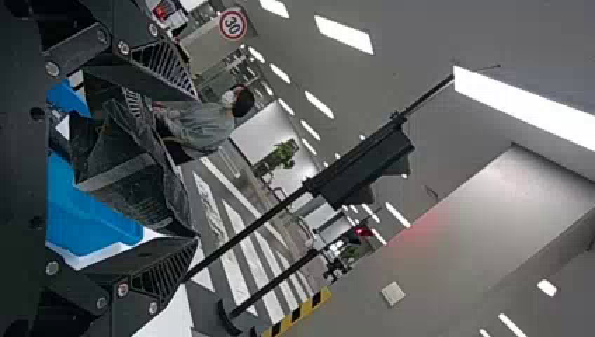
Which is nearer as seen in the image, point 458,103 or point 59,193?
point 59,193

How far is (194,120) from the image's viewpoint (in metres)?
2.189

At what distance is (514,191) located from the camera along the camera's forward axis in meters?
2.207

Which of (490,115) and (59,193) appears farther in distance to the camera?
(490,115)

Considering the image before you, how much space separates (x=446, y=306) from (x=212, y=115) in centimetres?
206.4

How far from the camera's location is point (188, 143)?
2.113 meters

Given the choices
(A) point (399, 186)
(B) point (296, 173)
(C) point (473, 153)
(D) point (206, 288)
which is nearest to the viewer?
(D) point (206, 288)

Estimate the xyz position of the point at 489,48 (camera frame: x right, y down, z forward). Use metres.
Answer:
(1.358, -0.864, 2.195)

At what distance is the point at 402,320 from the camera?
1993mm

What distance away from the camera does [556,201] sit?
6.708 feet

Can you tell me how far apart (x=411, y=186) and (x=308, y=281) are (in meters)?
2.984

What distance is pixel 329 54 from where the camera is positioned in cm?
473.7

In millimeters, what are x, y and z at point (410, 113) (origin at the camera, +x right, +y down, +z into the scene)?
(736, -369, 2069)

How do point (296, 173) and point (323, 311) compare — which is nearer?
point (323, 311)

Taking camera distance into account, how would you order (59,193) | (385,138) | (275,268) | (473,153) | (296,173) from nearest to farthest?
(59,193) → (385,138) → (473,153) → (275,268) → (296,173)

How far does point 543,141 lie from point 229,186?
5.096m

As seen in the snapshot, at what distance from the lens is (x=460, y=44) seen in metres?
2.398

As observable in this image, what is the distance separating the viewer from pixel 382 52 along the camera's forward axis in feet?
11.295

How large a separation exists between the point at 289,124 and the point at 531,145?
6.477m

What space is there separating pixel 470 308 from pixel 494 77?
156.9 centimetres

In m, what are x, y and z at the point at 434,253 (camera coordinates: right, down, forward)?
(0.946, 0.618, 2.173)

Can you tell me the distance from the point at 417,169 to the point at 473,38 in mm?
2488

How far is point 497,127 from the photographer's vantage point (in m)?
2.500
